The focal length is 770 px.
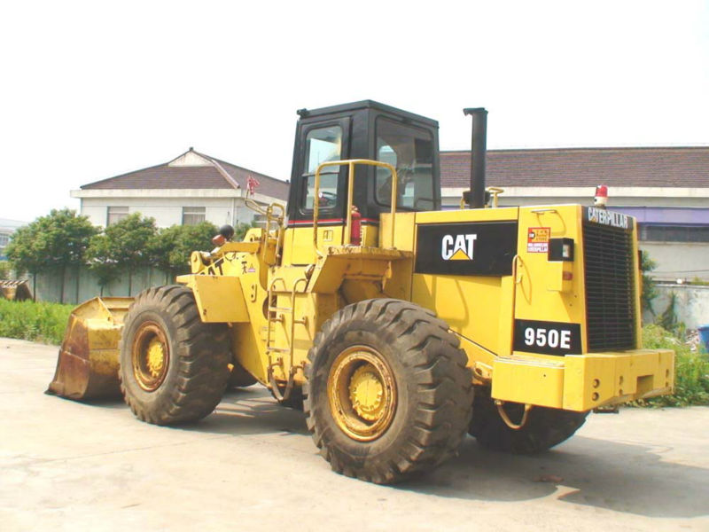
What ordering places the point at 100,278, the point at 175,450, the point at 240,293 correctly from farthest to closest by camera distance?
1. the point at 100,278
2. the point at 240,293
3. the point at 175,450

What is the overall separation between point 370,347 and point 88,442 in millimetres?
2976

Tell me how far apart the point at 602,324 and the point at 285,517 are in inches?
112

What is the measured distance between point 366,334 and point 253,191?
2904 millimetres

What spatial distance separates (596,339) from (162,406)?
4.44 metres

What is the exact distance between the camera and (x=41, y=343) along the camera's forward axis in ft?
53.6

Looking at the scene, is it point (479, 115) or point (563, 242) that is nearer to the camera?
point (563, 242)

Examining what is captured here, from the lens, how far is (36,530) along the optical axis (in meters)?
4.72

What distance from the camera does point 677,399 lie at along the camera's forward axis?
1126cm

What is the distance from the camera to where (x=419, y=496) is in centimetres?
571

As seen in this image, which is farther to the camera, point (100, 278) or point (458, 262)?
point (100, 278)

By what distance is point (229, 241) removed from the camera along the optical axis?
8.72 metres

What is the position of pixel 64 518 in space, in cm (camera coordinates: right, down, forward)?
(-188, 163, 496)

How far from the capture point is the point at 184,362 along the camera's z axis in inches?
307

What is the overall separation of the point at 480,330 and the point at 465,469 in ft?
4.28

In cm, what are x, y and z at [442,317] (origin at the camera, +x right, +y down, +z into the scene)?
(78, 46, 675)

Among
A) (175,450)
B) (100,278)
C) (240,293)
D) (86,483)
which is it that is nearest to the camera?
(86,483)

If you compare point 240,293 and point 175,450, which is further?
point 240,293

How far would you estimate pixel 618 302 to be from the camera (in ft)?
20.9

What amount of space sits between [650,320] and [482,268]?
2022cm

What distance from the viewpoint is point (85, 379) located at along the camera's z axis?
902 cm

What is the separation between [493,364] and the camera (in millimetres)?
6020

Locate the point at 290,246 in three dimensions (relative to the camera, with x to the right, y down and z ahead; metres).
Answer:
(-0.65, -0.20, 7.80)
